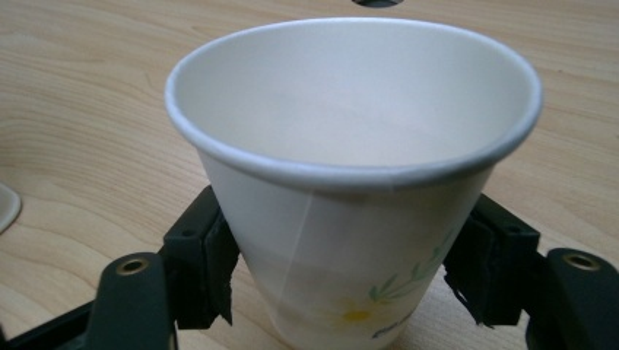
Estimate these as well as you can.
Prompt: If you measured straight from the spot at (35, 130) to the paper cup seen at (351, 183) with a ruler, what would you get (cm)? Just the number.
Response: 24.8

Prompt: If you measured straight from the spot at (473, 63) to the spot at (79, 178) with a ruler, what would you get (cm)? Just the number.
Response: 20.1

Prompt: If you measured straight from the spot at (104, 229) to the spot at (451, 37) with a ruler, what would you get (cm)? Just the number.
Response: 17.2

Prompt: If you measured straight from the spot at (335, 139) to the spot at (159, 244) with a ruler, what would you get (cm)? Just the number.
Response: 10.9

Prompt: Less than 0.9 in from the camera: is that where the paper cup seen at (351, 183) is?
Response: no

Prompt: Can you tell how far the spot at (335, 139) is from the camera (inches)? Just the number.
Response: 3.6

